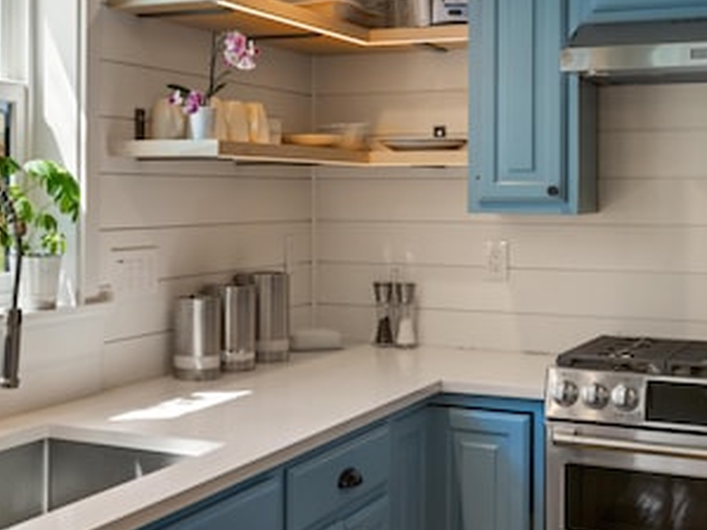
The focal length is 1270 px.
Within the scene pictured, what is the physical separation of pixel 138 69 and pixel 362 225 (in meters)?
1.15

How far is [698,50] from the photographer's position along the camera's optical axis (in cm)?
317

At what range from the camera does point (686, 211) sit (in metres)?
3.71

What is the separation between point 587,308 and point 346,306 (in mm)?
774

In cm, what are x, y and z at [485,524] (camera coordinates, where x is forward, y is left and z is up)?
(337, -34, -67)

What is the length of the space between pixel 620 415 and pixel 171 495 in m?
1.44

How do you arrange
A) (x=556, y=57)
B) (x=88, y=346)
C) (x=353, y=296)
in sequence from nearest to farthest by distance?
(x=88, y=346) < (x=556, y=57) < (x=353, y=296)

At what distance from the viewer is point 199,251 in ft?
11.5

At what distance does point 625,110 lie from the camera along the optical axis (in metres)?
3.76

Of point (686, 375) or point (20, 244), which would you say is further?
point (686, 375)

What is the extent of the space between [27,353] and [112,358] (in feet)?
1.19

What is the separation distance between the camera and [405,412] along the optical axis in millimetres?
3214

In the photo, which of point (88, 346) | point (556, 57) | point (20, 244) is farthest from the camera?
point (556, 57)

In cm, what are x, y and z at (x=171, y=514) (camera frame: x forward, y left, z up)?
(211, 30, -41)

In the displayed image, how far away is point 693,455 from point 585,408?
0.88 feet

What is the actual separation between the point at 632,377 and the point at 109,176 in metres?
1.35

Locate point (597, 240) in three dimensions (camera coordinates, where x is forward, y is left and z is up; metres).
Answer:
(3.81, -0.71, 0.07)

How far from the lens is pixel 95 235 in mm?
3007

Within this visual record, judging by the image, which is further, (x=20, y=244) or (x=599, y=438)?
(x=599, y=438)

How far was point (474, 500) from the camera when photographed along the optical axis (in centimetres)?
337

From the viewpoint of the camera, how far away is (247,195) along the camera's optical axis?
12.3ft

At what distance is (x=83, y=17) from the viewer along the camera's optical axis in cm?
294
